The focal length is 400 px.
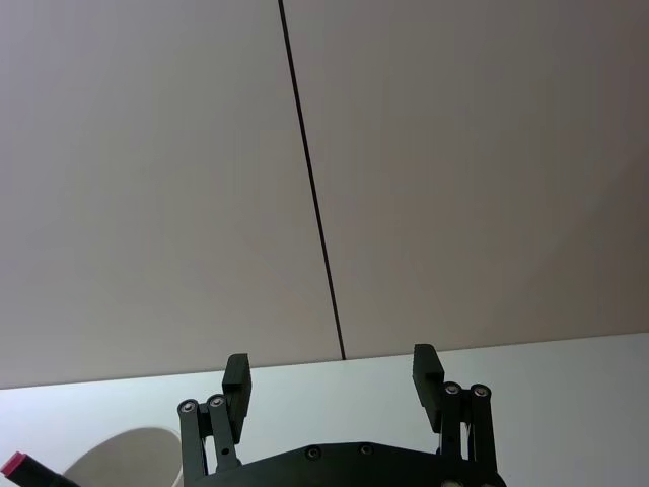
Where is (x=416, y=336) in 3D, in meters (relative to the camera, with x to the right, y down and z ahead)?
(0.116, 0.115, 0.495)

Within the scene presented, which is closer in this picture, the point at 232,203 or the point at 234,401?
the point at 234,401

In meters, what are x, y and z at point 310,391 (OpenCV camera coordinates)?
(-0.014, 0.175, 0.473)

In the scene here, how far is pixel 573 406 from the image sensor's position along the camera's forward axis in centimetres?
39.5

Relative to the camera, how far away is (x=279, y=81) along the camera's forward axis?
395 mm

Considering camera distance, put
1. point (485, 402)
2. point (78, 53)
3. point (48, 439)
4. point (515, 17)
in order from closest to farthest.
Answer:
point (485, 402), point (515, 17), point (78, 53), point (48, 439)

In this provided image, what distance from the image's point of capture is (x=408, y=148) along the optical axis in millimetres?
409

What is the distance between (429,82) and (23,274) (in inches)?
21.12

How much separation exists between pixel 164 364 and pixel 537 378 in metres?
0.465

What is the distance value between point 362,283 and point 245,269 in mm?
140

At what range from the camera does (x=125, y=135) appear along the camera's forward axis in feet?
1.406

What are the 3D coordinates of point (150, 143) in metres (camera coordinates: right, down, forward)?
(-0.186, -0.109, 0.430)

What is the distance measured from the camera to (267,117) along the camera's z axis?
410mm

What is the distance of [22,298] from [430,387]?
1.866ft

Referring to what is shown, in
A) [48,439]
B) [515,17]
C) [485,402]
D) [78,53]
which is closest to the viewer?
[485,402]

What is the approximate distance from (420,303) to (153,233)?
12.88 inches

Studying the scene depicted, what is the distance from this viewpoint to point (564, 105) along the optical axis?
1.240 feet

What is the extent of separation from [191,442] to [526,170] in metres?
0.398

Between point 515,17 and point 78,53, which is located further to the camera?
point 78,53

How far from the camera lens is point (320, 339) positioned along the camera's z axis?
50.8 cm

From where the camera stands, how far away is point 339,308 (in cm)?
48.9

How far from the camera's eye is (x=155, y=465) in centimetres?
29.3

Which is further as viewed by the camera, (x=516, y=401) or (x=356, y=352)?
(x=356, y=352)
